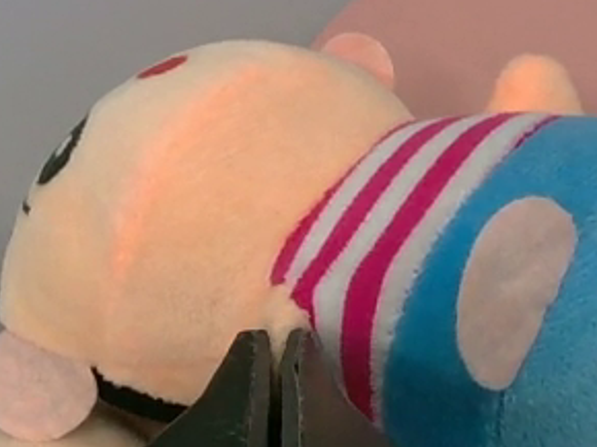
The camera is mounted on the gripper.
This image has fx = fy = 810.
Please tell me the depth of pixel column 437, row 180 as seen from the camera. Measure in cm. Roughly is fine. Estimated at 14 cm.
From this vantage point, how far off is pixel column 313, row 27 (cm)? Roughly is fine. Depth: 40 cm.
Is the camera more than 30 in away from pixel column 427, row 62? Nope.
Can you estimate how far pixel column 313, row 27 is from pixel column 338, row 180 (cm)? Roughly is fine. 26 cm
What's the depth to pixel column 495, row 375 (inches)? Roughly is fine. The camera is 5 in from pixel column 495, row 375.
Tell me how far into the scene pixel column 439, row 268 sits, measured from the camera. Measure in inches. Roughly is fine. 5 in, roughly.
